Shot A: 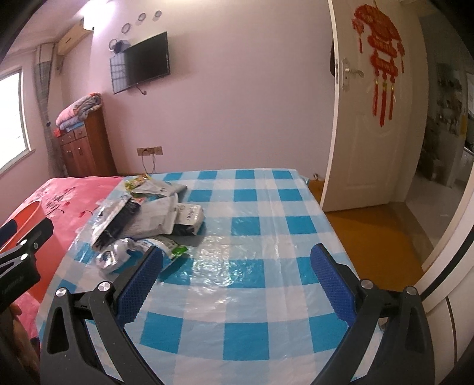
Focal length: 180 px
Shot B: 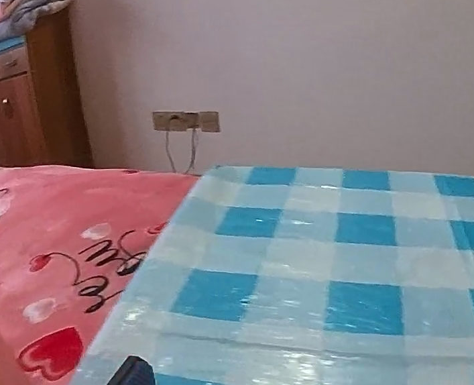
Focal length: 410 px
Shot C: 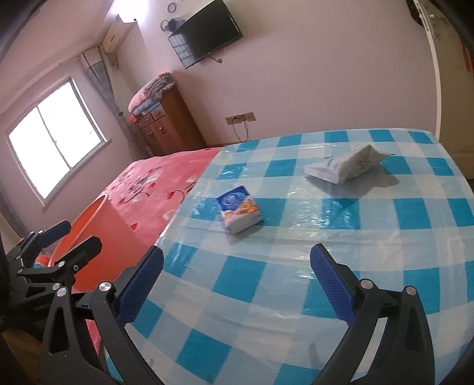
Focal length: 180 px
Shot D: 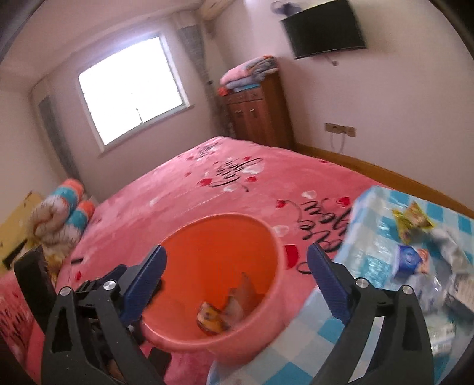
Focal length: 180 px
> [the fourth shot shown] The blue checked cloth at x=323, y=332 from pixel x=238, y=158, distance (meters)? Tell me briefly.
It comes to 0.988 metres.
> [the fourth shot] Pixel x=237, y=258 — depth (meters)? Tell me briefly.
That's 0.311 metres.
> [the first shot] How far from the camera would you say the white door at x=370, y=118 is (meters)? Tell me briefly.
Somewhere near 0.880 metres.
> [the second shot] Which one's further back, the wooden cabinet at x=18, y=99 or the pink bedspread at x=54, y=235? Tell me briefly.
The wooden cabinet, I'd say.
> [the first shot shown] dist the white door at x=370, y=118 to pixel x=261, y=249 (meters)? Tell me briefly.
Close to 1.164 metres.
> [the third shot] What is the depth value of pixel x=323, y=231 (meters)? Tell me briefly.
Its depth is about 0.214 metres.
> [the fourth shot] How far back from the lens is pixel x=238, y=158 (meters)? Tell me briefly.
Looks like 1.072 metres.
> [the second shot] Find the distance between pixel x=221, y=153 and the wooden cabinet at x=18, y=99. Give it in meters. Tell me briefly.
approx 1.086 metres
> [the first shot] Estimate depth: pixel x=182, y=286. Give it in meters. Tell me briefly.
Close to 0.245 metres.
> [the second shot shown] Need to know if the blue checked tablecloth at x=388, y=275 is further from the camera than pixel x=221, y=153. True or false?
false
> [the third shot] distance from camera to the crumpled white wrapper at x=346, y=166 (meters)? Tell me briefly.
Estimated at 0.219 metres.
